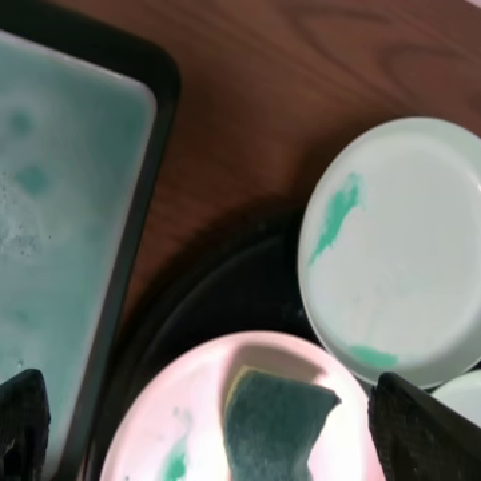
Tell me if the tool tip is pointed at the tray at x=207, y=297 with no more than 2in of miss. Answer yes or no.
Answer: No
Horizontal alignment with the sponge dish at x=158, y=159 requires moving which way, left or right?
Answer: left
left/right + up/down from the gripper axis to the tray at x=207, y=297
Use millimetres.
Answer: left by 1, then down by 82
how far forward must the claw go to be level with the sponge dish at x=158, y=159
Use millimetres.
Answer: 202
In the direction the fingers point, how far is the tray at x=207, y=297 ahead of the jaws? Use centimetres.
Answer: 16.4
